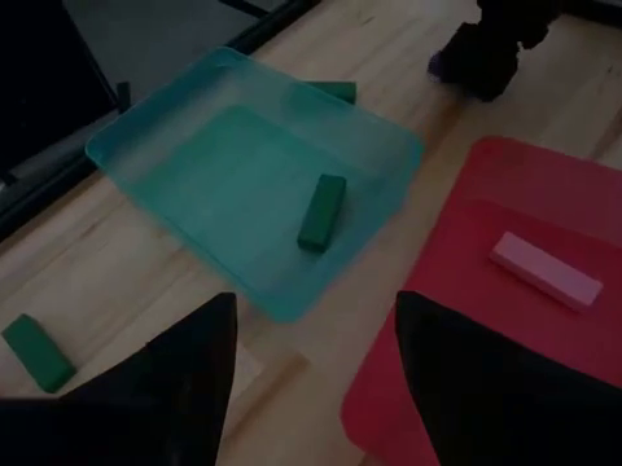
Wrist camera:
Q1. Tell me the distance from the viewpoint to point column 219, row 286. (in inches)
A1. 14.4 inches.

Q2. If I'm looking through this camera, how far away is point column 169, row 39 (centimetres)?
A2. 209.3 centimetres.

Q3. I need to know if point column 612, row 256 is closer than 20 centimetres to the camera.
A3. No.

